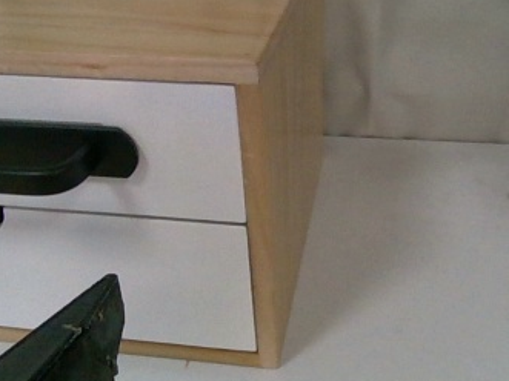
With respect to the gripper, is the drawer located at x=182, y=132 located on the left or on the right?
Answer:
left
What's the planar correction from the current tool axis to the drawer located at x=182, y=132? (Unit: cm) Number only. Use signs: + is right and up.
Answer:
-7.1, -6.9
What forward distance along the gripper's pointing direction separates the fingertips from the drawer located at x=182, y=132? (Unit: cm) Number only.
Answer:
18.3
